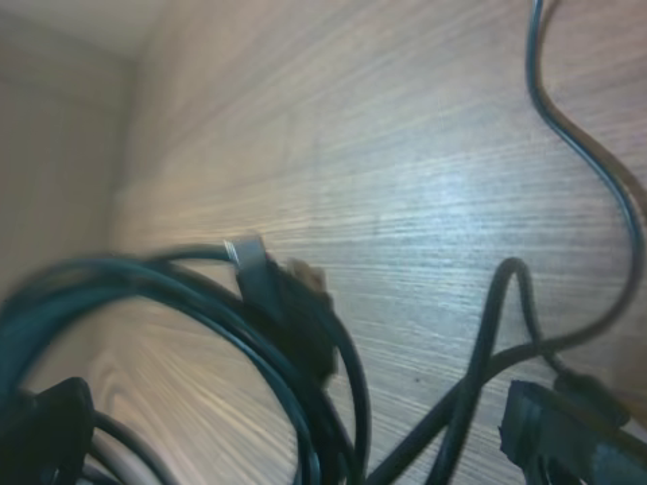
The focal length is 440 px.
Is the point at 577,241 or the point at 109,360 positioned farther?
the point at 109,360

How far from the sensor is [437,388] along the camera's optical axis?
7.97 inches

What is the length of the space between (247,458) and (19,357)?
249 mm

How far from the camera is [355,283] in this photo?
25.5 cm

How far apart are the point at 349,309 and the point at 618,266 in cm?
13.7

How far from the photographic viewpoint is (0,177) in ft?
2.312

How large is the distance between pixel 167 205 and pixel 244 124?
0.655ft

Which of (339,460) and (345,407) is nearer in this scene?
(339,460)

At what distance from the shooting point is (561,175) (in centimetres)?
17.2

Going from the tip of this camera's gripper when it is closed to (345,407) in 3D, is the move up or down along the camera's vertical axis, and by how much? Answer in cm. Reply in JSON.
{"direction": "down", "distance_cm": 5.8}

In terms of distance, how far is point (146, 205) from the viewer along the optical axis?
621 mm

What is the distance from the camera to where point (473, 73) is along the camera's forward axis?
0.210 metres

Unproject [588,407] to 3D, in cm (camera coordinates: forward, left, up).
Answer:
(15.4, -9.2, -5.7)

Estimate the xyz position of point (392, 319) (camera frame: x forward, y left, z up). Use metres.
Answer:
(0.229, -0.036, -0.040)

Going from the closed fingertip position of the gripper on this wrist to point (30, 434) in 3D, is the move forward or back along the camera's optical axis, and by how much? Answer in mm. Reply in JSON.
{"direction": "back", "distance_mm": 24}

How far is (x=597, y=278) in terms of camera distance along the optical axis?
0.157 meters

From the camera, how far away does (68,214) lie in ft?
2.508

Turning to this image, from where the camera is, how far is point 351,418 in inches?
9.58

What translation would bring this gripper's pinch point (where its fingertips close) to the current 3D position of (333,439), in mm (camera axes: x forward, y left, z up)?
(11, -7, -13)

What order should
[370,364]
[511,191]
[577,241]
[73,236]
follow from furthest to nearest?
[73,236] → [370,364] → [511,191] → [577,241]

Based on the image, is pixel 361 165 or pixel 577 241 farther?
pixel 361 165

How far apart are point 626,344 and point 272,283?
12.2 centimetres

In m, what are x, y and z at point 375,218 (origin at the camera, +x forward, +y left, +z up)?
(0.249, -0.029, 0.013)

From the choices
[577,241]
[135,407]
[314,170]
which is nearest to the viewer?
[577,241]

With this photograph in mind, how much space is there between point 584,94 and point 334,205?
0.482ft

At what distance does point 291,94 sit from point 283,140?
36 millimetres

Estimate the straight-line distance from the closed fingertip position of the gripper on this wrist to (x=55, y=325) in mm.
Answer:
70
